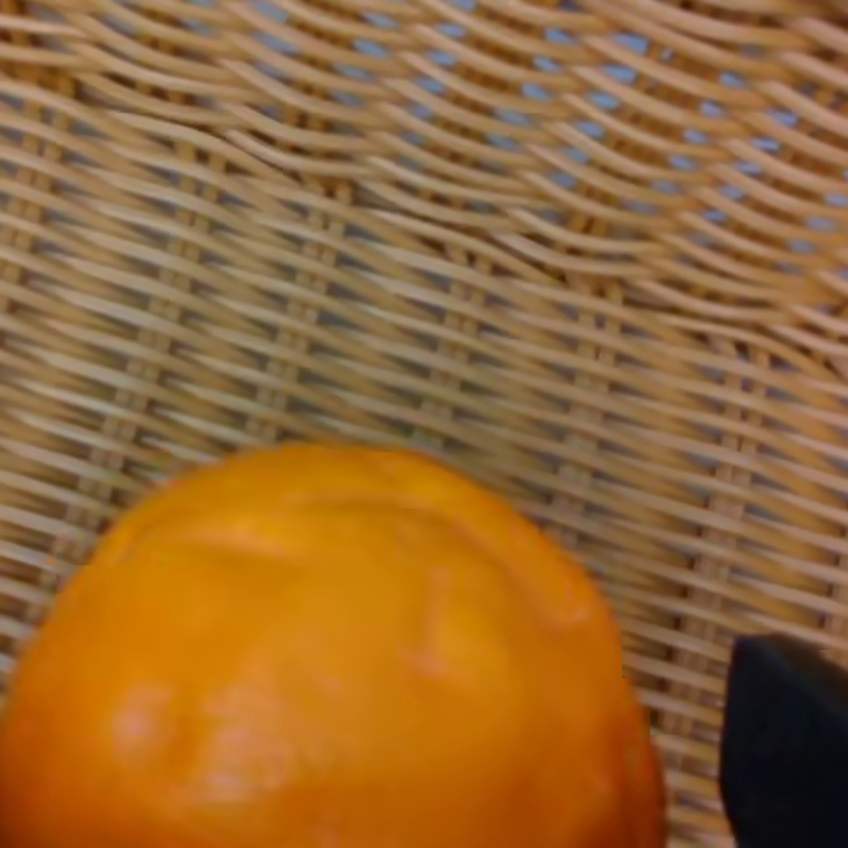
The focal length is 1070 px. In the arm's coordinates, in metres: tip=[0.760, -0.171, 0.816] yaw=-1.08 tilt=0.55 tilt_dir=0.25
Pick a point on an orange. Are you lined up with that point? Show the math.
Orange: pixel (324, 645)
Where the gripper would land: (309, 694)
Gap right in the picture ≈ -0.002 m
Gap up in the picture ≈ 0.007 m
Picture right, in the arm's axes = (cos(yaw), sin(yaw)) = (cos(-1.08), sin(-1.08)) = (0.471, -0.882)
Picture up, in the arm's axes = (-sin(yaw), cos(yaw)) = (0.882, 0.471)
Move = gap right × picture right + gap up × picture up = -0.002 × (0.471, -0.882) + 0.007 × (0.882, 0.471) = (0.005, 0.005) m
Goal = tip + move = (0.760, -0.171) + (0.005, 0.005) = (0.765, -0.166) m
Length of the move = √(0.005² + 0.005²) = 0.007 m
Lined up (within 0.02 m)? 0.007 < 0.02, so yes
